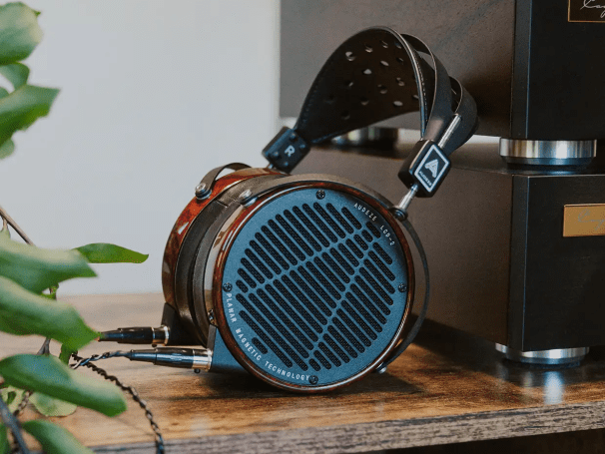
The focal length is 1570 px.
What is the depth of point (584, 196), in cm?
84.2
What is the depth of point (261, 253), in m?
0.791
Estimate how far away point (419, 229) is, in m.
0.931
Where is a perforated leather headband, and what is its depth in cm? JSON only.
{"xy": [377, 95], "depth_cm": 96.3}
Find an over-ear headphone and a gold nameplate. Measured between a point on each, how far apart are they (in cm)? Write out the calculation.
Over-ear headphone: at (311, 233), depth ≈ 80.0 cm
Gold nameplate: at (597, 220), depth ≈ 84.6 cm
Gap in the image plane ≈ 15.6 cm
Depth gap = 84.6 − 80.0 = 4.6 cm
Total distance = √(gap in the image plane² + depth gap²) = √(15.6² + 4.6²) = 16.3 cm
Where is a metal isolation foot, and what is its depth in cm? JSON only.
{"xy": [548, 153], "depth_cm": 86.5}
